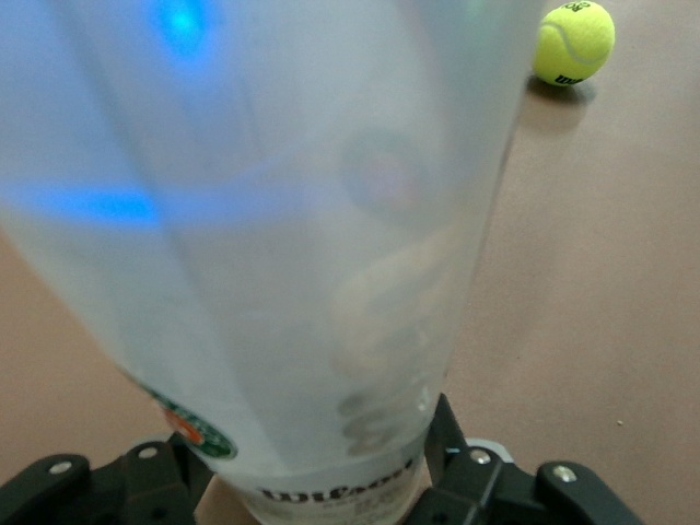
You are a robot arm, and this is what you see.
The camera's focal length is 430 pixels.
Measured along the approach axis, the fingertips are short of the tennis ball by 20.7 centimeters.
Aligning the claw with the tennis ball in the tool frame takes 19.6 centimeters to the right and 24.0 centimeters up.
